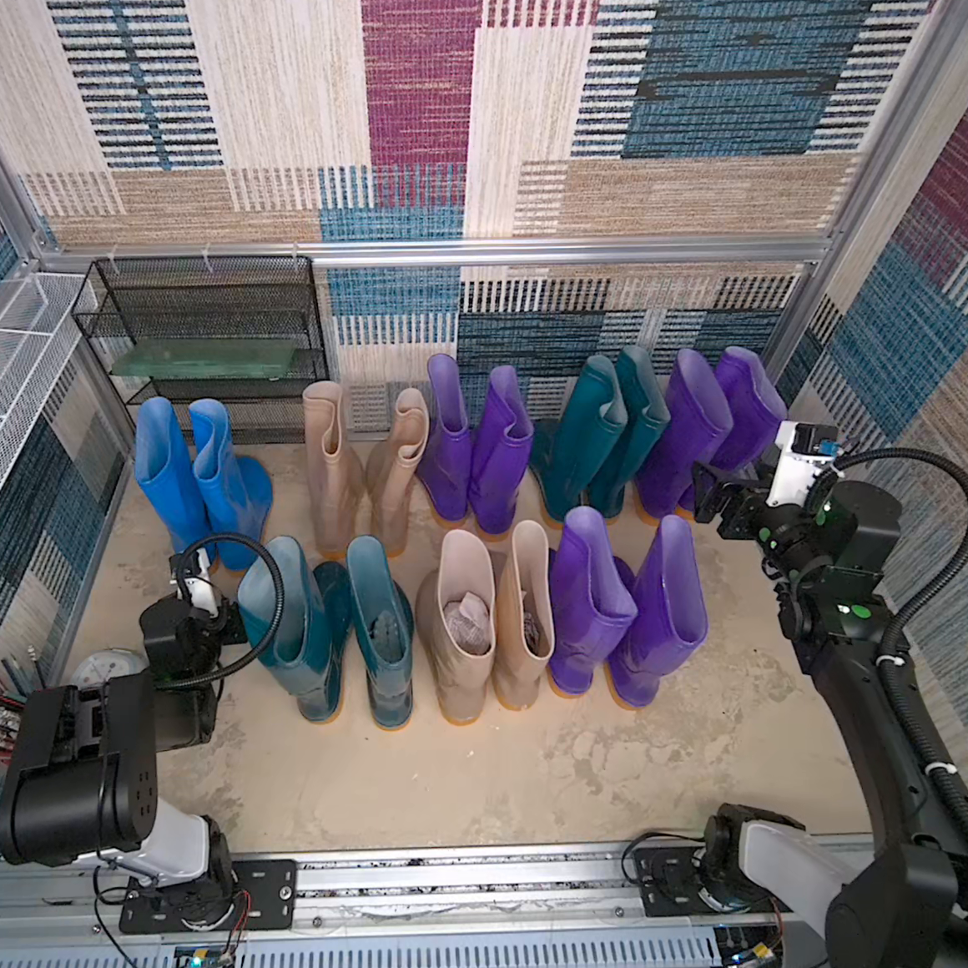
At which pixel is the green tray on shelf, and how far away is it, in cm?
(152, 358), 99.7 cm
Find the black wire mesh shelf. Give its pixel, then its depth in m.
(247, 335), 1.096 m
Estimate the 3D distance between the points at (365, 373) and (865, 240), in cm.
79.8
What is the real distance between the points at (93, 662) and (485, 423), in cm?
66.6
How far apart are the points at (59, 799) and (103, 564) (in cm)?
67.9
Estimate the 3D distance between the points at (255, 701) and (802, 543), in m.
0.711
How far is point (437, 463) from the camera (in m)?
0.976
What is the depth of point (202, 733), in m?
0.694
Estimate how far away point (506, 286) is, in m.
1.036
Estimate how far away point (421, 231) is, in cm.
95.4
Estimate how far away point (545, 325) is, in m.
1.095
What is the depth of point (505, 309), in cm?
107.2
